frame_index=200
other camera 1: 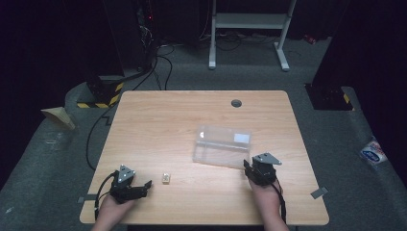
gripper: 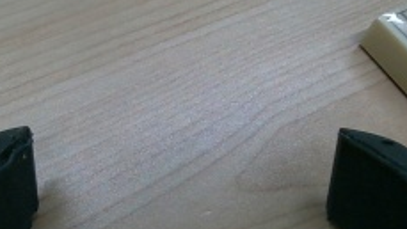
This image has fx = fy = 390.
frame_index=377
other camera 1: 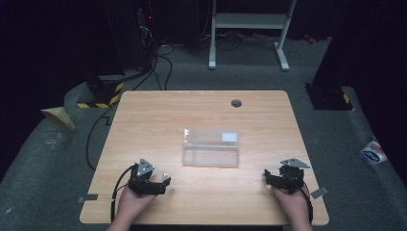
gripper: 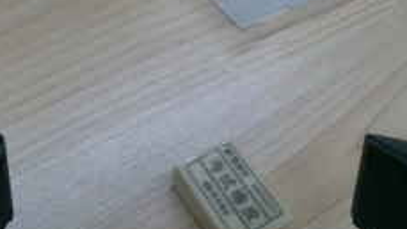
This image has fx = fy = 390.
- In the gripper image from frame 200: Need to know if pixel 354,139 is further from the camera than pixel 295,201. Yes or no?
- no
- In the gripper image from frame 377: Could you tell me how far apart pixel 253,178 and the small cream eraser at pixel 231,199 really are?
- My estimate is 10 mm.
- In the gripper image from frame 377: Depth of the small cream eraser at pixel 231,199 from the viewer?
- 115 mm from the camera.
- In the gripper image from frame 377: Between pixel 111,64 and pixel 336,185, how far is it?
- Close to 94 mm.
